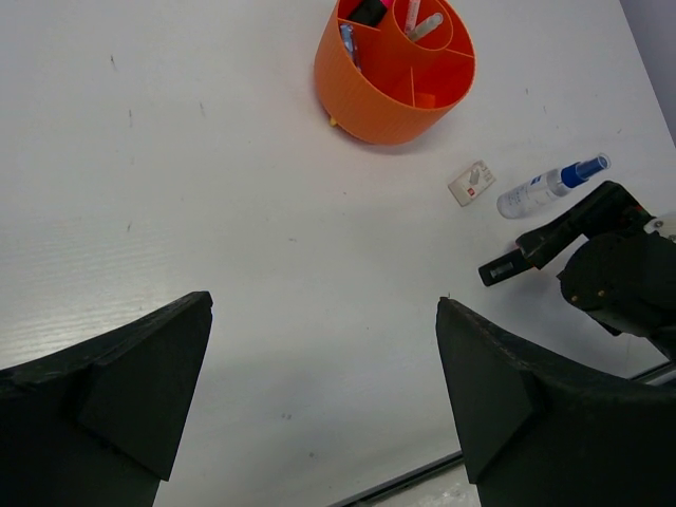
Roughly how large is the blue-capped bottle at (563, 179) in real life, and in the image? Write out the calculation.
Actual span ≈ 12.8 cm
Opposite edges: (499, 212), (607, 157)
Span in pixels = √((607 - 499)² + (212 - 157)²) = 121 px
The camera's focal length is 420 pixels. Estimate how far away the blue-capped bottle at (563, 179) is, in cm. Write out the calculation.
Depth = focal length × actual span / span in pixels = 420 × 12.8 / 121 = 44.4 cm
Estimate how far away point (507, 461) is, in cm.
8.7
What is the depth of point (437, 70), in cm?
42.2
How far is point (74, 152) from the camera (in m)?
0.35
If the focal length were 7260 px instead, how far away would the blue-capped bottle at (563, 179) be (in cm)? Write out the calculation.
Depth = focal length × actual span / span in pixels = 7260 × 12.8 / 121 = 768.0 cm
